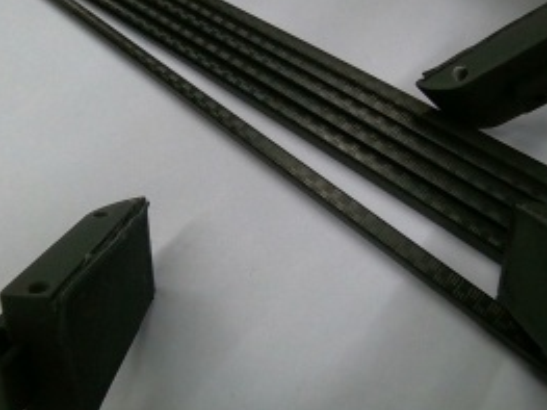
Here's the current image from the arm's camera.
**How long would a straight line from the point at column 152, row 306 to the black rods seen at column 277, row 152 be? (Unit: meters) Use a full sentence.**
The segment joining the point at column 152, row 306 and the black rods seen at column 277, row 152 has a length of 0.048 meters.

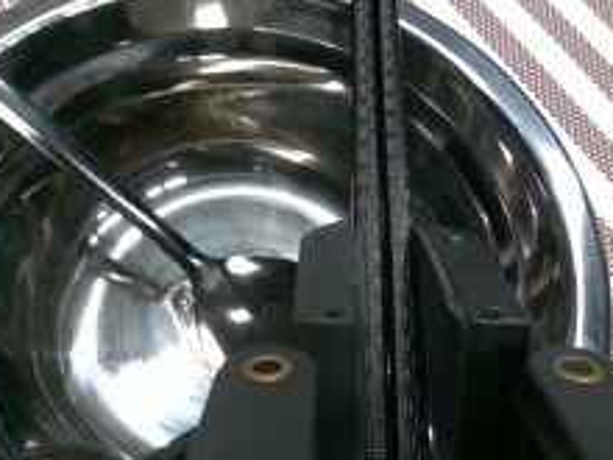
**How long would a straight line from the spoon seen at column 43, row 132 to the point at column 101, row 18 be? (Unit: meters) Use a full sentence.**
The segment joining the spoon seen at column 43, row 132 and the point at column 101, row 18 has a length of 0.028 meters.

